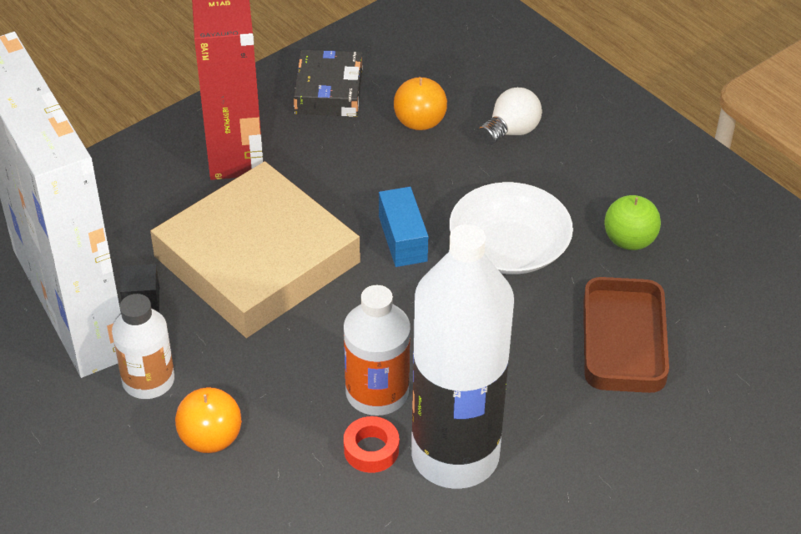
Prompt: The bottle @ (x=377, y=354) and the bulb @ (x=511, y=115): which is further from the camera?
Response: The bulb, by depth.

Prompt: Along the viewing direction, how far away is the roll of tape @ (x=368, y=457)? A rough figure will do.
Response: The camera is 1.5 metres from the roll of tape @ (x=368, y=457).

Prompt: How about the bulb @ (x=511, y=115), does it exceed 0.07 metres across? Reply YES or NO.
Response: NO

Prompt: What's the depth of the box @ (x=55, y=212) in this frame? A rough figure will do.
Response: Looks like 1.4 metres.

